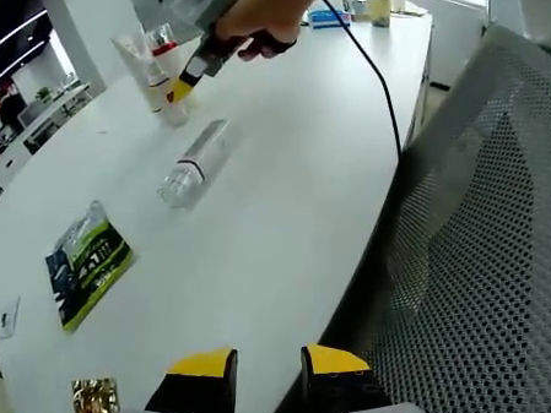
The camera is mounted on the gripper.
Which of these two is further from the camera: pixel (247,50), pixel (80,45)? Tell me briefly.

Of pixel (247,50) and pixel (80,45), the camera is farther from pixel (80,45).

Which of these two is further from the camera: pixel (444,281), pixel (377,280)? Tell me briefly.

Of pixel (444,281) and pixel (377,280), the camera is farther from pixel (377,280).

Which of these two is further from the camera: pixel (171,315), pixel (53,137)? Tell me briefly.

Of pixel (171,315) and pixel (53,137), the camera is farther from pixel (53,137).

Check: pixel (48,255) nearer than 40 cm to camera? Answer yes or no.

yes

